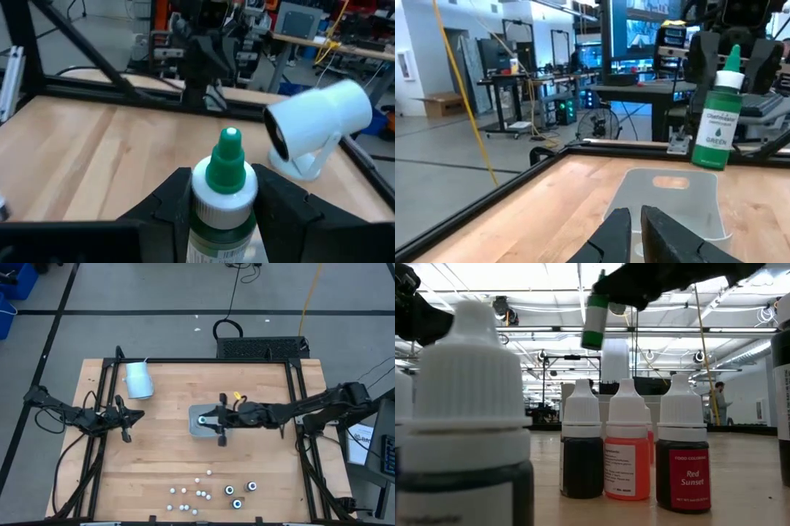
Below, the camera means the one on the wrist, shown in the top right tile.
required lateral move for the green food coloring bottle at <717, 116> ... Right
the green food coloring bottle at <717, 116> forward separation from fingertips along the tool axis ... 178 millimeters
